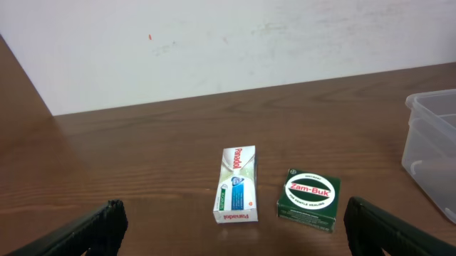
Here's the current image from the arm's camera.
The span of the white Panadol box at column 235, row 205 from edge to edge is 5 centimeters.
Measured across, the green Zam-Buk box at column 309, row 196 comes to 6 centimeters.
The 3D distance between the white Panadol box at column 235, row 205 and the green Zam-Buk box at column 309, row 196 comes to 9 centimeters.
